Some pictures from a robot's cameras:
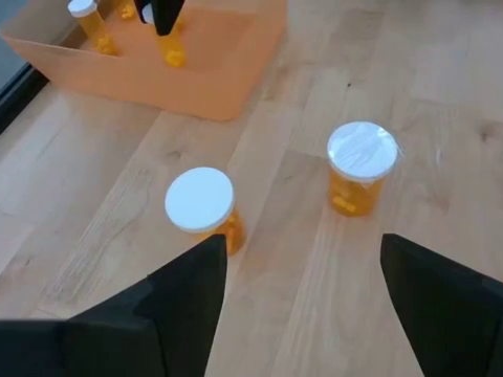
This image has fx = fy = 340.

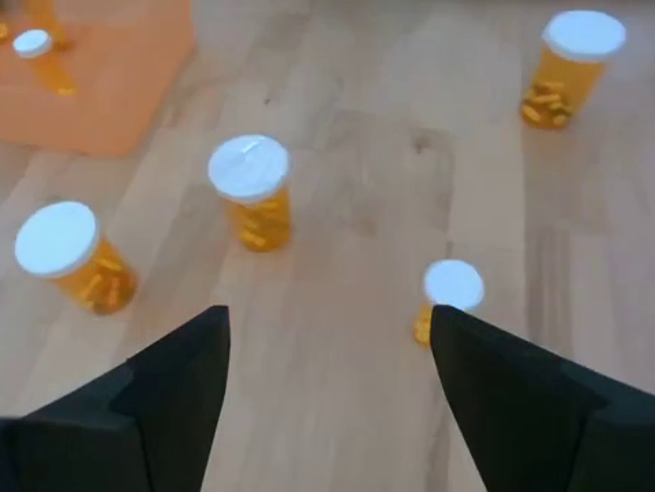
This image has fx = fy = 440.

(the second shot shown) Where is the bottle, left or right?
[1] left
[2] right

1

